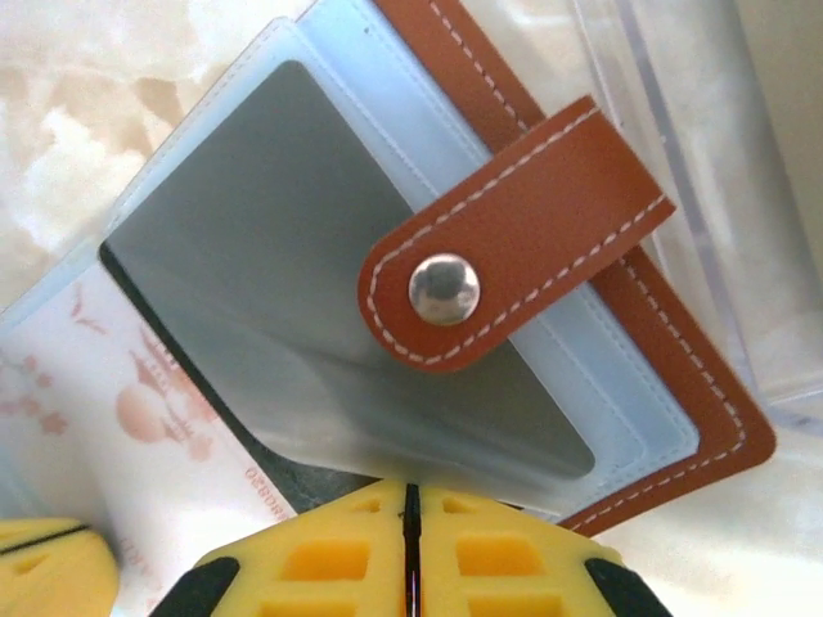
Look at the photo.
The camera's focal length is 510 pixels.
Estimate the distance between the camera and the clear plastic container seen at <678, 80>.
It's 0.087 m away.

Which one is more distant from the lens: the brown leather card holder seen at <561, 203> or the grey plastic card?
That's the grey plastic card.

